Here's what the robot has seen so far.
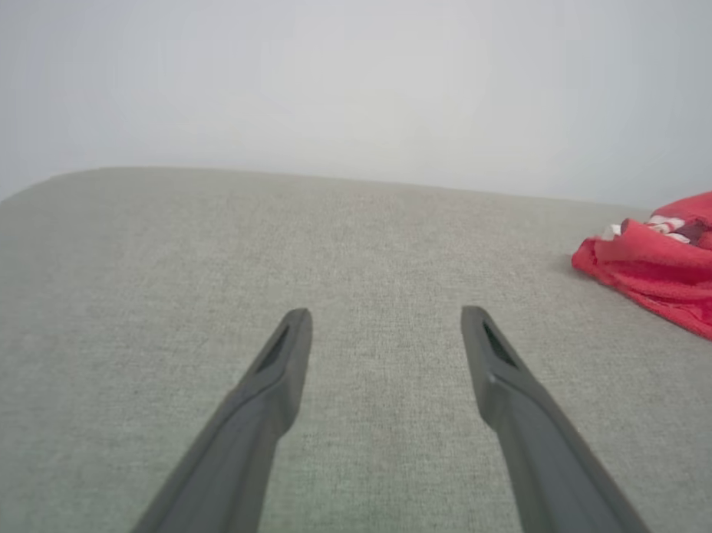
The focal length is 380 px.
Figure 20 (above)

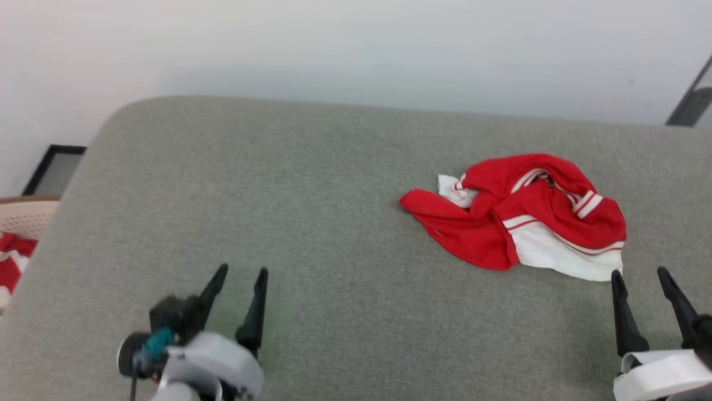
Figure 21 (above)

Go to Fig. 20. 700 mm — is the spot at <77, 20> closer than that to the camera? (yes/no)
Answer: Yes
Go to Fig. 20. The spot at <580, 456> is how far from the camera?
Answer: ~58 mm
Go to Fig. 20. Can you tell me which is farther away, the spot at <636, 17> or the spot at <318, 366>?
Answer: The spot at <636, 17>
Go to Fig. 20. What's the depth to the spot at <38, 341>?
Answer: ~225 mm
